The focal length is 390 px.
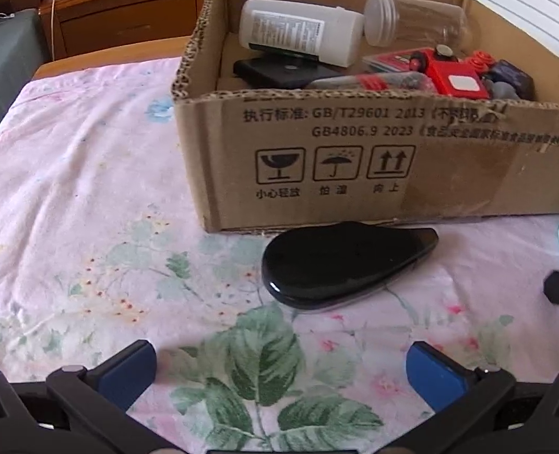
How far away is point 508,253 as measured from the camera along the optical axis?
0.612 feet

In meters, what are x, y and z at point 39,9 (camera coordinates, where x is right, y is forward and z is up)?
(-0.608, 0.740, 0.571)

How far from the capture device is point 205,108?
0.133 metres

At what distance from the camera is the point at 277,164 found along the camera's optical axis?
0.157m

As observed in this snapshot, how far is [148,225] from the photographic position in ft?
0.632

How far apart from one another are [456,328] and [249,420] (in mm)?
98

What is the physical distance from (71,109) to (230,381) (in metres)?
0.248

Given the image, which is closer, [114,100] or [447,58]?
[447,58]

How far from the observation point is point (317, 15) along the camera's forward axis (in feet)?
0.795

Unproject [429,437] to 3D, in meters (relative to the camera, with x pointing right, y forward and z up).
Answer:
(0.028, 0.061, -0.039)

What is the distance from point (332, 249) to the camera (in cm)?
17.1

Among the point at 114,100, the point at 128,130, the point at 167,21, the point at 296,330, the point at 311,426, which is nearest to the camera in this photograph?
the point at 311,426

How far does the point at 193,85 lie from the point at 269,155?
0.145 ft

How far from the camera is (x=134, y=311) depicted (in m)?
0.159

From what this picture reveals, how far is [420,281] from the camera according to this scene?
174 millimetres

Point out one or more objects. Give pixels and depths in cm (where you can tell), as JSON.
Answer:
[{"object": "wooden nightstand", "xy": [124, 1], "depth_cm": 82.6}, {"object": "white bottle", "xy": [301, 31], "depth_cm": 24.7}, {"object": "clear jar", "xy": [415, 19]}, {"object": "cardboard box", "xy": [395, 162], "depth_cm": 16.2}]

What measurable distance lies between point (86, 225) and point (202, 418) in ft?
0.397

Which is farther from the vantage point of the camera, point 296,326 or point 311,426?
point 296,326
